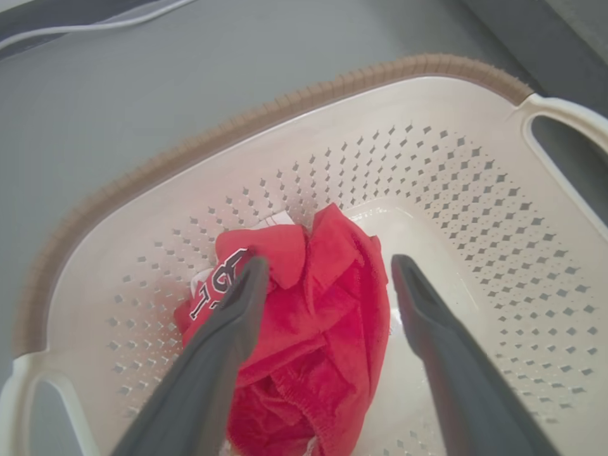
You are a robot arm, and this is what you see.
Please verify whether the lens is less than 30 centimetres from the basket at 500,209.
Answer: Yes.
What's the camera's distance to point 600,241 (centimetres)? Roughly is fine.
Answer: I'd estimate 16 centimetres.
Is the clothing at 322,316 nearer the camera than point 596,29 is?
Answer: Yes.
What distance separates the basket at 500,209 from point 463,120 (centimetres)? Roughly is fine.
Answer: Around 7 centimetres.
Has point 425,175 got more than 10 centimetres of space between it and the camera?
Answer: Yes.
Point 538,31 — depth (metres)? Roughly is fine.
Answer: It's about 0.26 metres away.
